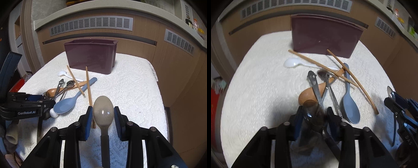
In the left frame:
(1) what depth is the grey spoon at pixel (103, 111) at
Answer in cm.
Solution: 10.8 cm
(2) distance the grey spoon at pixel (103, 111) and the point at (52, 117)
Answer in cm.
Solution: 13.2 cm
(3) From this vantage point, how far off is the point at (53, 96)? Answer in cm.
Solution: 19.2 cm
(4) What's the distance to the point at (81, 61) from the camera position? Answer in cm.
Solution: 26.5 cm
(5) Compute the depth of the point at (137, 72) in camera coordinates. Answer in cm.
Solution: 28.5 cm
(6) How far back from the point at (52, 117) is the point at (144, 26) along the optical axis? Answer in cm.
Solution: 13.5 cm
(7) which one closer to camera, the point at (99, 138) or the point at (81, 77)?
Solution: The point at (99, 138)
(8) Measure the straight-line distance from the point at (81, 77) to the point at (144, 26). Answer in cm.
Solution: 41.1 cm
